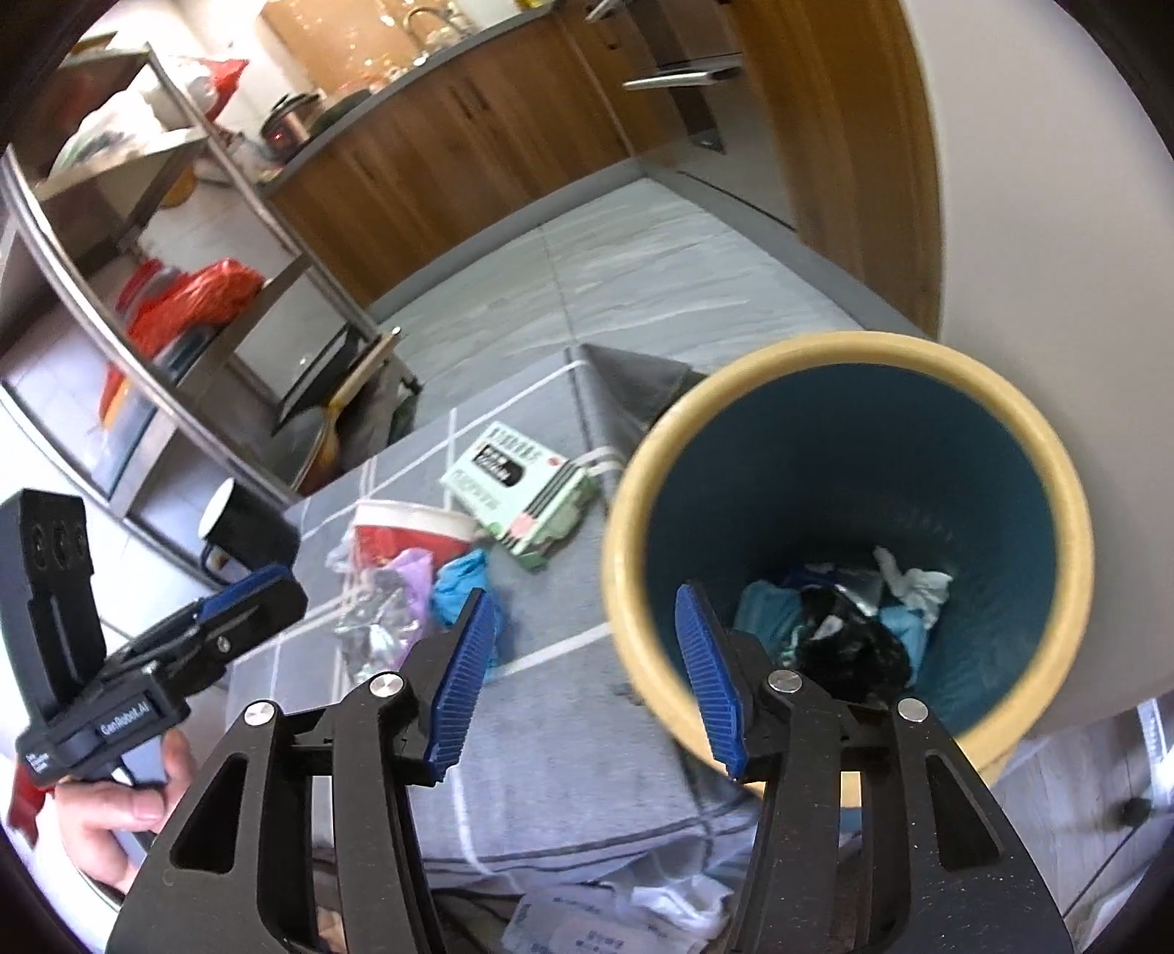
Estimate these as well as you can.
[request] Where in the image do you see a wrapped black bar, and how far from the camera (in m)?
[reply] can't see any wrapped black bar
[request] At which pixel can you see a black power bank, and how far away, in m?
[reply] not in frame
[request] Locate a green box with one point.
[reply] (x=522, y=492)
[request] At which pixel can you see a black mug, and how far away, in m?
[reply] (x=243, y=529), 0.389 metres
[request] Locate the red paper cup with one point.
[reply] (x=404, y=529)
